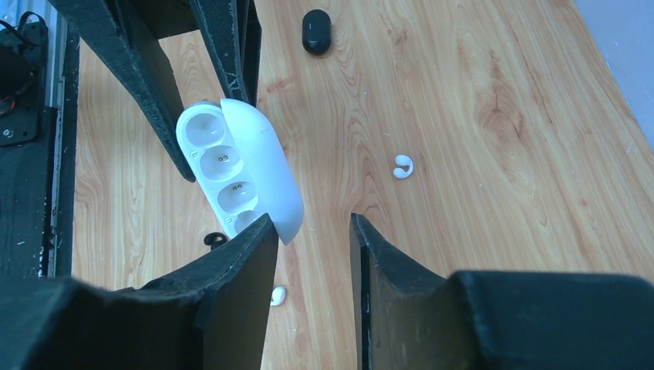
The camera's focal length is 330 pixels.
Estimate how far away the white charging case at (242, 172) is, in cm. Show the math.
Actual span ≈ 3.6 cm
Edge pixels: (203, 192), (283, 152)
Span in the image = √((283 - 203)² + (192 - 152)²) = 89 px
Depth = focal length × actual span / span in the image = 330 × 3.6 / 89 = 13.3 cm
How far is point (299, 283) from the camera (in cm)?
37.3
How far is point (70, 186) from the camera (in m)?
0.431
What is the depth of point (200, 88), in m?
0.456
